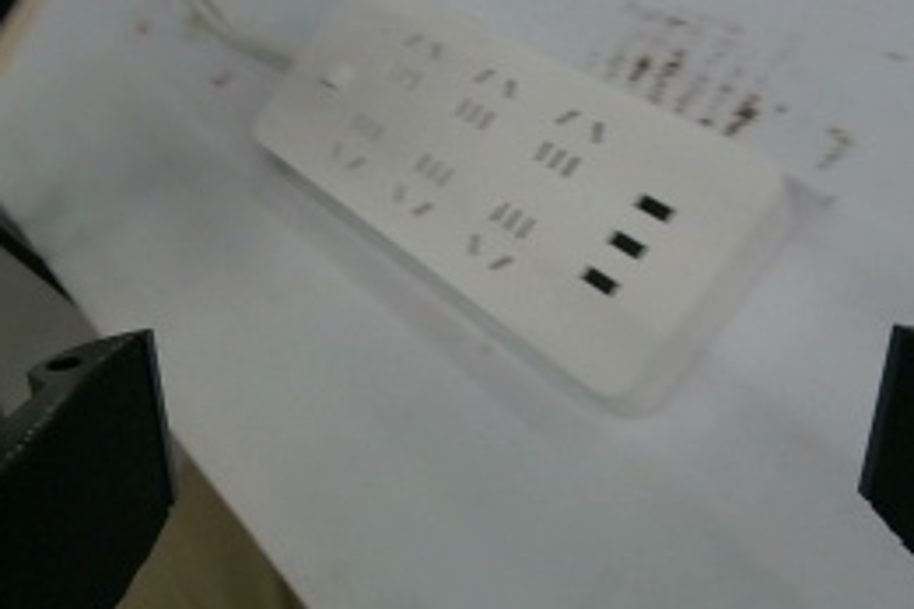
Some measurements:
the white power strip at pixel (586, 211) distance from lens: 24.7 centimeters
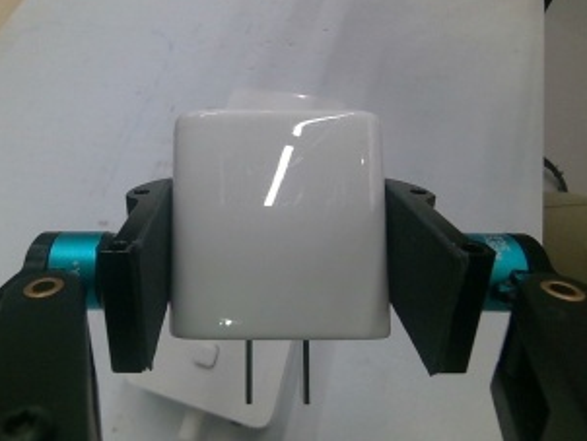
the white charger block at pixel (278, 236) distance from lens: 9.6 centimeters
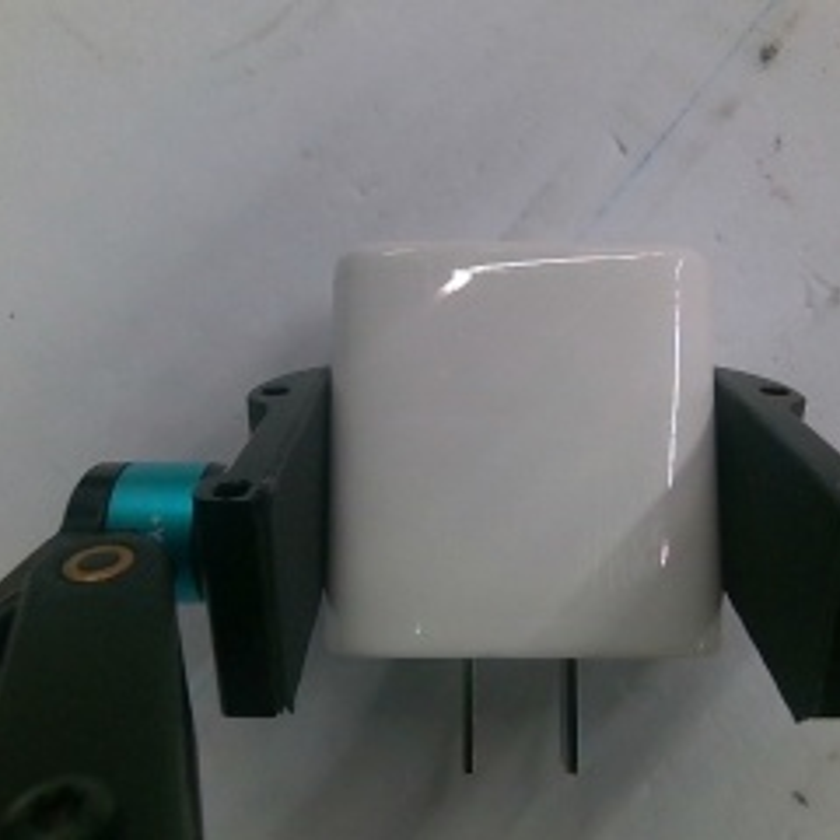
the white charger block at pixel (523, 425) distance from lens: 8.2 centimeters
